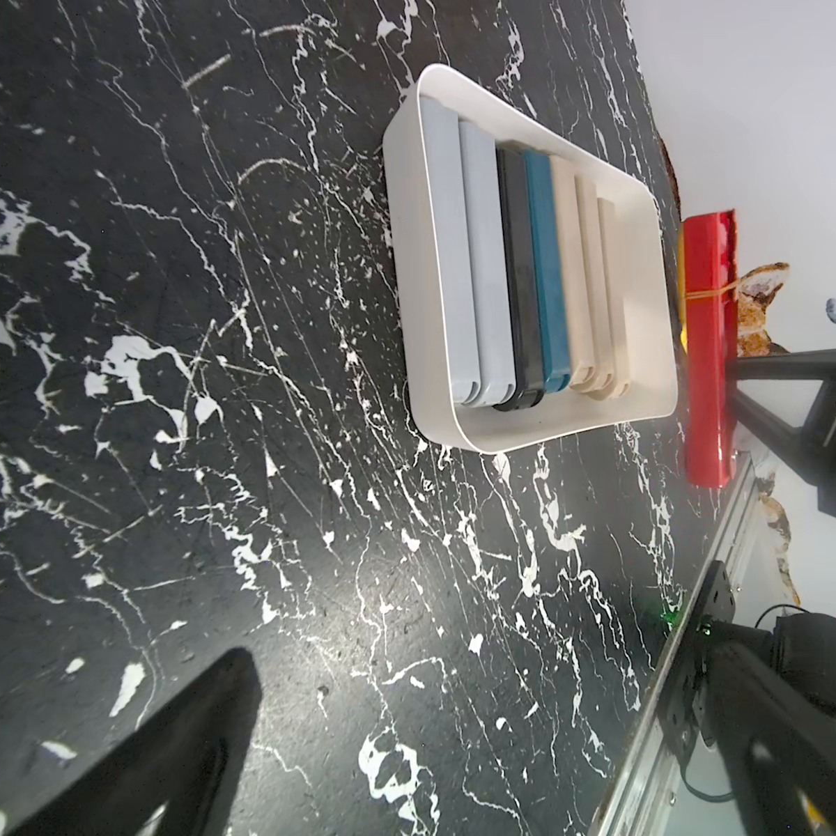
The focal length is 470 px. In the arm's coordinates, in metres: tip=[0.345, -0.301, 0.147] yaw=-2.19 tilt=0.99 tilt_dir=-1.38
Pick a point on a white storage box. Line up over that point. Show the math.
White storage box: at (421, 311)
Going straight down, the gripper lands at: (243, 589)
Gap right in the image: about 0.062 m
Gap up in the image: about 0.119 m
Image right, in the arm's axes = (cos(yaw), sin(yaw)) = (cos(-2.19), sin(-2.19)) = (-0.580, -0.814)
Image up, in the arm's axes = (-sin(yaw), cos(yaw)) = (0.814, -0.580)
Move = gap right * image right + gap up * image up = 0.062 * (-0.580, -0.814) + 0.119 * (0.814, -0.580) = (0.061, -0.119) m
Goal = tip + move = (0.345, -0.301) + (0.061, -0.119) = (0.406, -0.420) m
Length of the move = sqrt(0.061^2 + (-0.119)^2) = 0.134 m
Already lined up (within 0.02 m)? 0.134 >= 0.02, so no
